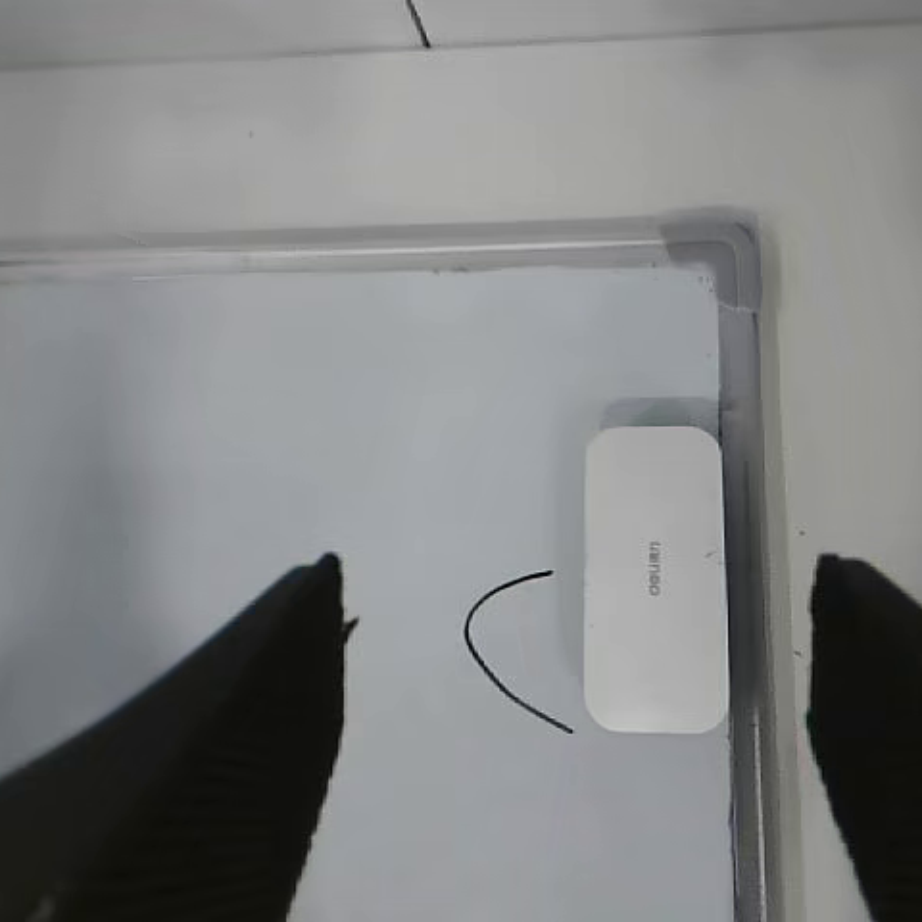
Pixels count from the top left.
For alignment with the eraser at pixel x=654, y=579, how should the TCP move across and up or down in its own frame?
right by 3.9 centimeters; down by 15.5 centimeters
